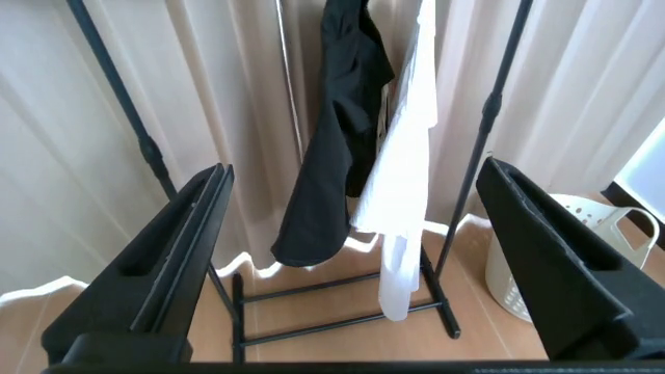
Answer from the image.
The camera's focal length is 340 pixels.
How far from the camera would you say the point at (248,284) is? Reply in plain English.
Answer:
136.2cm from the camera.
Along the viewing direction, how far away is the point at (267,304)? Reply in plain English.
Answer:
Roughly 129.7cm from the viewpoint.
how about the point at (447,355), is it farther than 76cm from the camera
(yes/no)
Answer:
yes
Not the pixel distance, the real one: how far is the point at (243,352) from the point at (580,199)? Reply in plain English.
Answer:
Around 127.6cm.
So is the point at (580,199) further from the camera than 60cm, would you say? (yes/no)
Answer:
yes
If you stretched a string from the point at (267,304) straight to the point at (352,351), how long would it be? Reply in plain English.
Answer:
The distance is about 36.7cm.
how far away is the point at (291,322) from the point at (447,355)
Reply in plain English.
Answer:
55.4cm or so.
